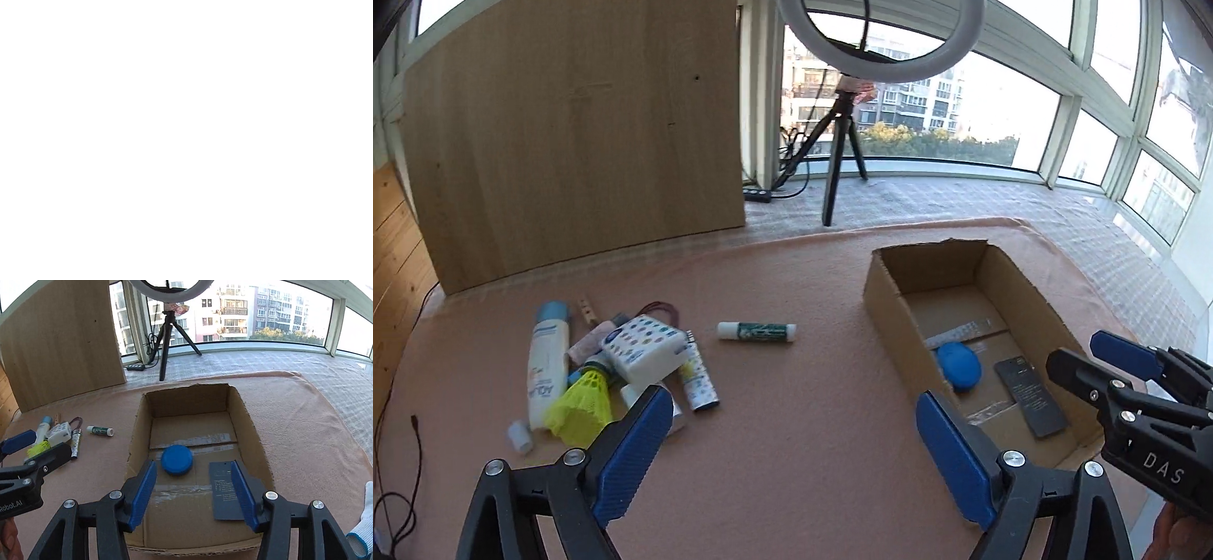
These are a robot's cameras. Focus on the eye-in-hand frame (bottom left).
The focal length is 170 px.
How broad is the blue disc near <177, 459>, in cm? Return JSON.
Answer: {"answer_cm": 4.9}
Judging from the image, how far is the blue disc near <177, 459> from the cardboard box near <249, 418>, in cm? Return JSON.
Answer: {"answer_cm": 12.4}
